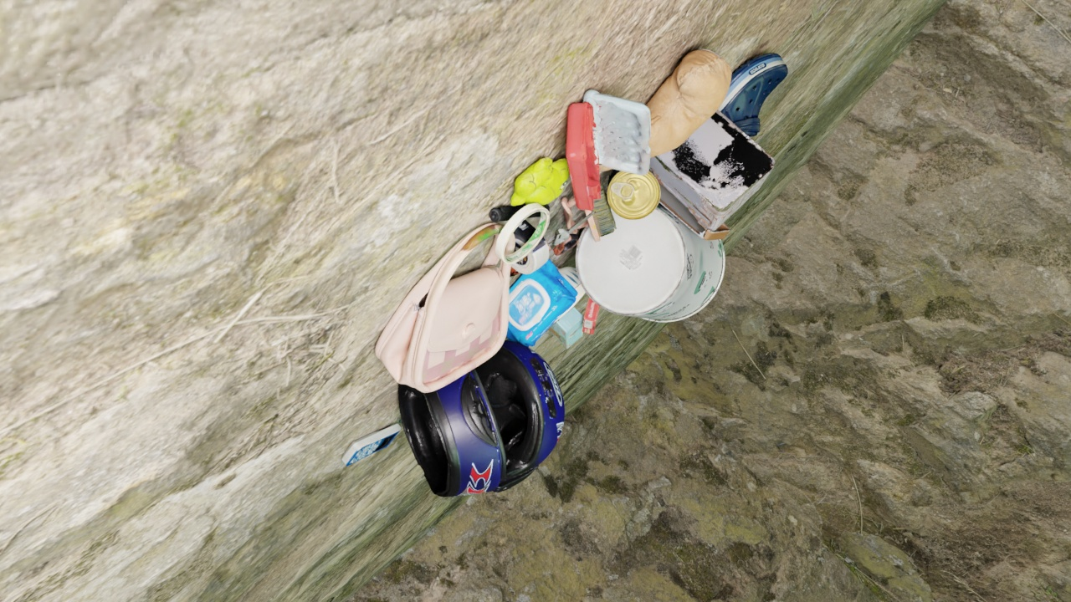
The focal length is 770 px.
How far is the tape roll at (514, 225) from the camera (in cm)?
96.7
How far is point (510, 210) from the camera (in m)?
0.990
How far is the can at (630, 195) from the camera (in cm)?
114.0
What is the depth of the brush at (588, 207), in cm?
115.5
